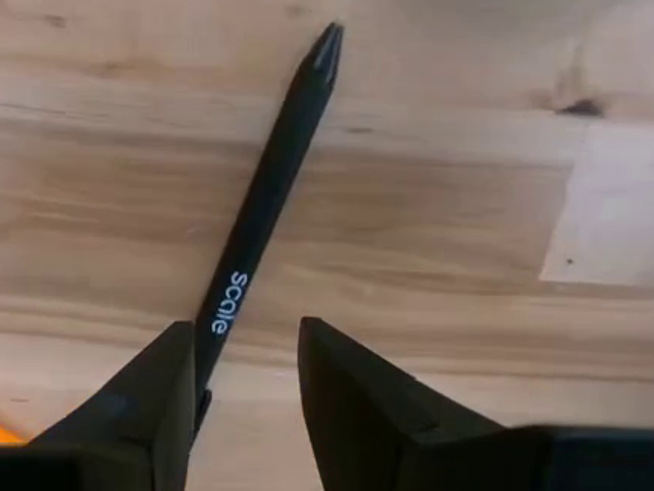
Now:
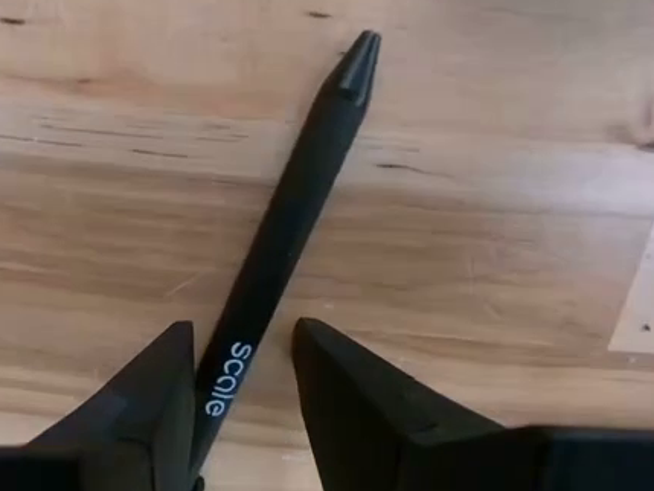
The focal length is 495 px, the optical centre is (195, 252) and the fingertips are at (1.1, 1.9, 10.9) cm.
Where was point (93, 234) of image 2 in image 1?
[120, 189]
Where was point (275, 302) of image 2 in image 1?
[265, 243]
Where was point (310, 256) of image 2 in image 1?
[292, 206]
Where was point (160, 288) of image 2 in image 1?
[173, 233]
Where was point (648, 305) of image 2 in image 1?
[571, 242]
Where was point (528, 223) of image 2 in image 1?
[470, 175]
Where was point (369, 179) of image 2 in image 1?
[338, 141]
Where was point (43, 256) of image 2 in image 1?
[81, 208]
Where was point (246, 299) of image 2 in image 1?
[242, 238]
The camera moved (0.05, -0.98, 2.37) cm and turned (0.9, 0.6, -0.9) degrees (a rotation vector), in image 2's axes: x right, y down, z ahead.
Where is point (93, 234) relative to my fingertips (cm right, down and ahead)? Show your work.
In image 1: (120, 189)
Lens distortion: small
Without the rotation = (120, 189) rotated by (-0.9, -0.6, 0.9) degrees = (116, 196)
Shift in y = 196 − 234 = -38 px
Pixels from centre = 196 − 252 = -56 px
Depth = (focal length × move down − pixels from centre × move ahead) ÷ shift = (495 × (-0.98) − (-56) × 2.37) ÷ (-38) = (-485.1 − (-132.72)) ÷ (-38) = -352.38 ÷ (-38) = 9.3 cm
Right of the camera = (x − centre x) × depth ÷ focal length = (93 − 195) × 9.3 ÷ 495 = -1.9 cm
Down from the camera = (y − centre y) × depth ÷ focal length = (234 − 252) × 9.3 ÷ 495 = -0.3 cm
Offset = (right, down, depth) − fingertips = (-1.9, -0.3, 9.3) − (1.1, 1.9, 10.9) = (-3.0, -2.2, -1.6) cm
Would the fingertips close on that exact spot? no
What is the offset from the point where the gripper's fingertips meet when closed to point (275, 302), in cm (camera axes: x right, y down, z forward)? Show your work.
In image 1: (265, 243)
Lens distortion: small
Without the rotation = (265, 243) rotated by (-0.9, -0.6, 0.9) degrees = (260, 252)
Shift in y = 252 − 302 = -50 px
Pixels from centre = 252 − 252 = 0 px
Depth = (focal length × move down − pixels from centre × move ahead) ÷ shift = (495 × (-0.98) − 0 × 2.37) ÷ (-50) = (-485.1 − 0) ÷ (-50) = -485.1 ÷ (-50) = 9.7 cm
Right of the camera = (x − centre x) × depth ÷ focal length = (275 − 195) × 9.7 ÷ 495 = 1.6 cm
Down from the camera = (y − centre y) × depth ÷ focal length = (302 − 252) × 9.7 ÷ 495 = 1.0 cm
Offset = (right, down, depth) − fingertips = (1.6, 1.0, 9.7) − (1.1, 1.9, 10.9) = (0.5, -0.9, -1.2) cm
Would the fingertips close on that exact spot? maybe
